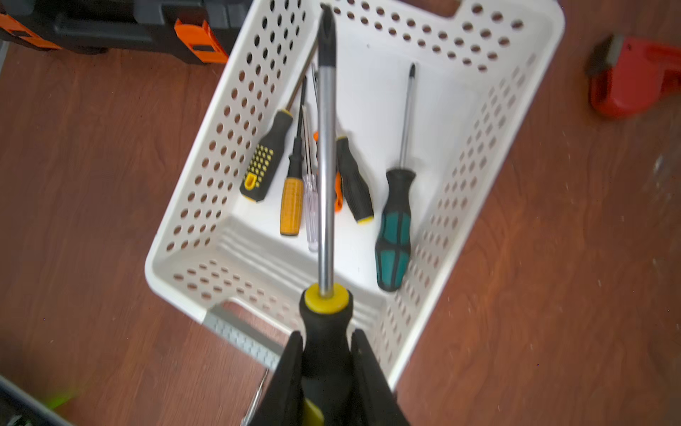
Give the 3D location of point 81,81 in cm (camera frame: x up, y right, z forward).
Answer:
(15.3, -31.9, 30.8)

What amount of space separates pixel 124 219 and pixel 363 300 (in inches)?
11.81

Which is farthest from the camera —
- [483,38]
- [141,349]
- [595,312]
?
[141,349]

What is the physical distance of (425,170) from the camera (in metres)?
0.240

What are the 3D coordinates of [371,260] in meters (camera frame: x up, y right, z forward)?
(-0.050, 0.044, 0.246)

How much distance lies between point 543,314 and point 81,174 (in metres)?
0.542

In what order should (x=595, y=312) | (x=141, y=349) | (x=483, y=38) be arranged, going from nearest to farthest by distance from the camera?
1. (x=483, y=38)
2. (x=595, y=312)
3. (x=141, y=349)

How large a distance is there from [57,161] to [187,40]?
9.88 inches

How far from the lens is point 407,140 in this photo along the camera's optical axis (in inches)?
9.40

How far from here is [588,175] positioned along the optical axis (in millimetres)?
222

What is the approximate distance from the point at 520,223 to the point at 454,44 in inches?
6.54

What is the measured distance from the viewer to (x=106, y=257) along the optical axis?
0.977ft

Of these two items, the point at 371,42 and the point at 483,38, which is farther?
the point at 371,42

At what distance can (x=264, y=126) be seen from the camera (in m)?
0.258

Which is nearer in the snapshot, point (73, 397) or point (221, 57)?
point (221, 57)

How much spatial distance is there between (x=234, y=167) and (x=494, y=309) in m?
0.287

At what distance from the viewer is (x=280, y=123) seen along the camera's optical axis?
0.247 m

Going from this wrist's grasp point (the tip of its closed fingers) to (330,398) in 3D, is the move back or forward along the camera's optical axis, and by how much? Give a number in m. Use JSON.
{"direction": "back", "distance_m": 0.028}

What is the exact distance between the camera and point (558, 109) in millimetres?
226

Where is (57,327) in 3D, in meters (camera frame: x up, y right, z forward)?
(-0.144, -0.348, 0.307)

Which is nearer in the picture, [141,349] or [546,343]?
[546,343]

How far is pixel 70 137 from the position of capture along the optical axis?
12.13 inches

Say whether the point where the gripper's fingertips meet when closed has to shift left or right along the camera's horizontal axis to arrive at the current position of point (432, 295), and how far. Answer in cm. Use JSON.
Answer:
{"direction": "right", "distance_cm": 7.1}

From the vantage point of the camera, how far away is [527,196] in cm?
22.9

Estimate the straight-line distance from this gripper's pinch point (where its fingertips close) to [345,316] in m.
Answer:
0.012

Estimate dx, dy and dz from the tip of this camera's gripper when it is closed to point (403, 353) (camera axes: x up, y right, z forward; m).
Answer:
(-0.043, 0.052, 0.069)

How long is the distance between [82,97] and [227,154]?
25.2 centimetres
